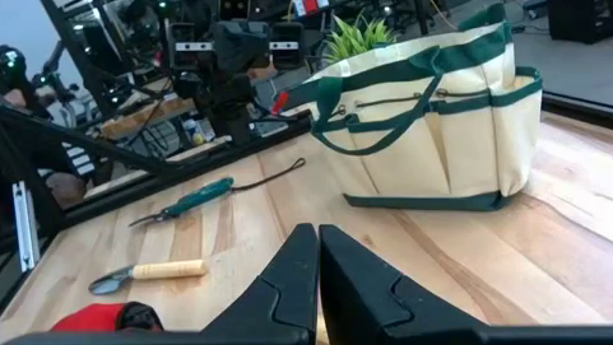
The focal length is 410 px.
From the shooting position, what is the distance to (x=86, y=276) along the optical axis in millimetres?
516

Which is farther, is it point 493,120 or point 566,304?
point 493,120

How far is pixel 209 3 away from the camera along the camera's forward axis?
0.56 metres

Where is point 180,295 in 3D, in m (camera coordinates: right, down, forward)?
(-0.128, 0.125, 0.411)

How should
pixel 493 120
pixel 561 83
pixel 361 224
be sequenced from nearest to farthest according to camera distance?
pixel 493 120 → pixel 361 224 → pixel 561 83

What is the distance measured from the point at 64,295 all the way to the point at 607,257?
1.799ft

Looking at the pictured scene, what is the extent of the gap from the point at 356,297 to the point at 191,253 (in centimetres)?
44.3

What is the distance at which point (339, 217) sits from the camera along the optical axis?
0.45m

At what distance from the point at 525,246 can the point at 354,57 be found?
23.5 cm

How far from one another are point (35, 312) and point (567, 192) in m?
0.58

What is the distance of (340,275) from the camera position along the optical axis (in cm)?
7.8

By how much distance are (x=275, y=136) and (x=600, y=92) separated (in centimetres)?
235.3

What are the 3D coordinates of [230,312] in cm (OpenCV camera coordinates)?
(-1.2, 2.2, 6.4)

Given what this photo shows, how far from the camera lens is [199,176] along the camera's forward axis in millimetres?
716

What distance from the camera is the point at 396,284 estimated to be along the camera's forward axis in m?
0.07

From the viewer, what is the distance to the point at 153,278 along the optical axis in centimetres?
45.6

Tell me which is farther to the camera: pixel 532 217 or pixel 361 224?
pixel 361 224

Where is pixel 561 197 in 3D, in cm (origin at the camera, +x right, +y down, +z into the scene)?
(21.6, 2.2, 36.2)

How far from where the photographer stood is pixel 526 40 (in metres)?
3.58

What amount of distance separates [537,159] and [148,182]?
589mm

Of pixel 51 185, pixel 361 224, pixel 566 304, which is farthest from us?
pixel 51 185

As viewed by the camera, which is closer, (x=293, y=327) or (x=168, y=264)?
(x=293, y=327)

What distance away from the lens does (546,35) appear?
11.512 feet
